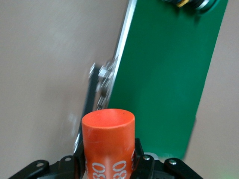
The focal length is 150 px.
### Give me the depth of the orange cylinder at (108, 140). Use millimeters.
108 millimeters

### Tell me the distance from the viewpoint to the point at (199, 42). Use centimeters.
22.1 centimeters

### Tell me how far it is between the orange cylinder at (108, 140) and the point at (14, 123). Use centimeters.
18.8 centimeters

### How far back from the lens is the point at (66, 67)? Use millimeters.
232 millimeters

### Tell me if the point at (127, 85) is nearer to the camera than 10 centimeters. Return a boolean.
false

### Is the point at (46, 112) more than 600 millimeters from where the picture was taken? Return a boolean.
false

